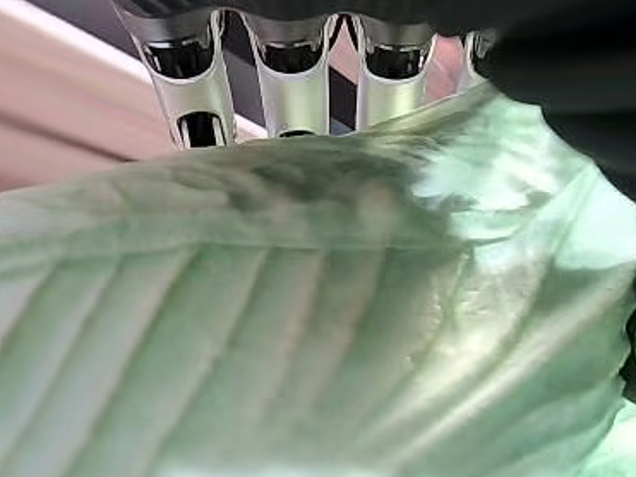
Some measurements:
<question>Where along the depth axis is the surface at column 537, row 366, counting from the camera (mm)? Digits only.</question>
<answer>89</answer>
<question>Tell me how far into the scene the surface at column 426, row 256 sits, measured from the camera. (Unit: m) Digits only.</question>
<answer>0.095</answer>
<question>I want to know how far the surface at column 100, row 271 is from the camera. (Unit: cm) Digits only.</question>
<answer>8.0</answer>
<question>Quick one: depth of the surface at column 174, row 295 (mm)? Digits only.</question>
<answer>82</answer>
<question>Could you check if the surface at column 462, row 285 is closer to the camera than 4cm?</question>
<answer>No.</answer>
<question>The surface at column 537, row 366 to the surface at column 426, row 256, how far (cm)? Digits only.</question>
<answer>2.7</answer>
